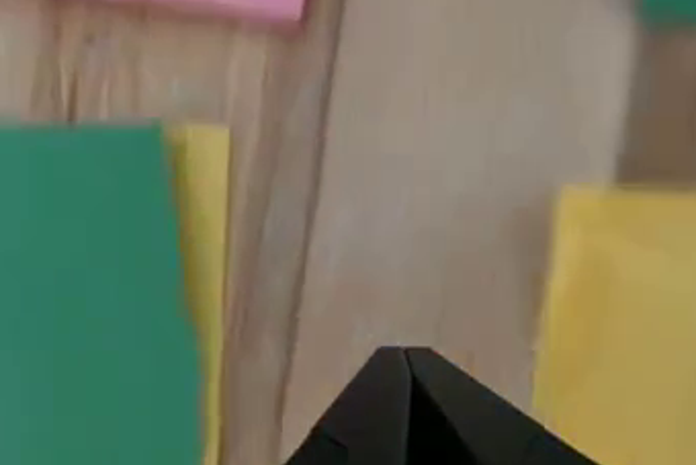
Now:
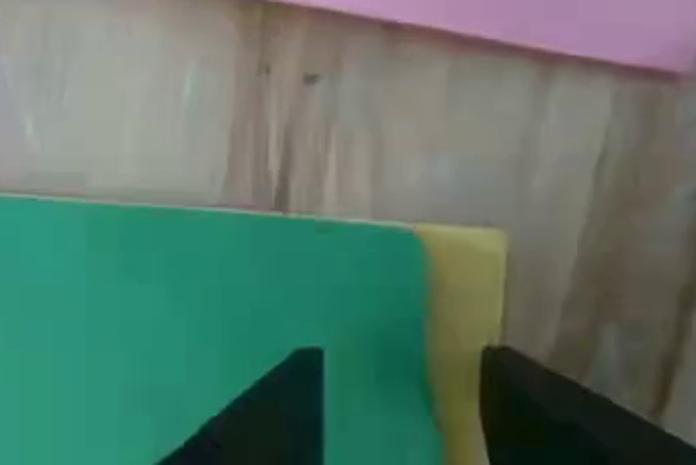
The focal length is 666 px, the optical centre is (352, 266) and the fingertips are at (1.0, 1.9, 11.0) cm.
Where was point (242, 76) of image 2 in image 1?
[41, 41]
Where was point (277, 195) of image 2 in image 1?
[68, 117]
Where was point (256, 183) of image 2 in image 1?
[52, 109]
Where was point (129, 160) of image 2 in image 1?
out of view
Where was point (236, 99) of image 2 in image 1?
[37, 55]
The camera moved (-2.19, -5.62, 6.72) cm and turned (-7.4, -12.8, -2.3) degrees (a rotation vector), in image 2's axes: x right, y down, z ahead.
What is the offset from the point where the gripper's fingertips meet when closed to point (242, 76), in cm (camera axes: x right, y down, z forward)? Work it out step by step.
Same point in image 1: (41, 41)
Lens distortion: small
Without the rotation = (41, 41) rotated by (7.4, 12.8, 2.3) degrees = (207, -48)
Disparity in y = -48 - 76 = -124 px
Pixels from centre = -48 - 266 = -314 px
Depth = (focal length × move down - pixels from centre × move ahead) / disparity = (666 × (-5.62) - (-314) × 6.72) / (-124) = (-3742.92 - (-2110.08)) / (-124) = -1632.84 / (-124) = 13.2 cm
Right of the camera = (x - centre x) × depth / focal length = (242 - 352) × 13.2 / 666 = -2.2 cm
Down from the camera = (y - centre y) × depth / focal length = (76 - 266) × 13.2 / 666 = -3.8 cm
From the fingertips = (right, down, depth) - fingertips = (-2.2, -3.8, 13.2) - (1.0, 1.9, 11.0) = (-3.2, -5.7, 2.2) cm
Would closing now pinch that exact spot? no
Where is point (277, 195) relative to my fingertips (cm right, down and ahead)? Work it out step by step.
Same point in image 1: (68, 117)
Lens distortion: small
Without the rotation = (68, 117) rotated by (7.4, 12.8, 2.3) degrees = (232, 28)
Disparity in y = 28 - 195 = -167 px
Pixels from centre = 28 - 266 = -238 px
Depth = (focal length × move down - pixels from centre × move ahead) / disparity = (666 × (-5.62) - (-238) × 6.72) / (-167) = (-3742.92 - (-1599.36)) / (-167) = -2143.56 / (-167) = 12.8 cm
Right of the camera = (x - centre x) × depth / focal length = (277 - 352) × 12.8 / 666 = -1.4 cm
Down from the camera = (y - centre y) × depth / focal length = (195 - 266) × 12.8 / 666 = -1.4 cm
From the fingertips = (right, down, depth) - fingertips = (-1.4, -1.4, 12.8) - (1.0, 1.9, 11.0) = (-2.4, -3.3, 1.8) cm
Would closing now pinch that exact spot? no
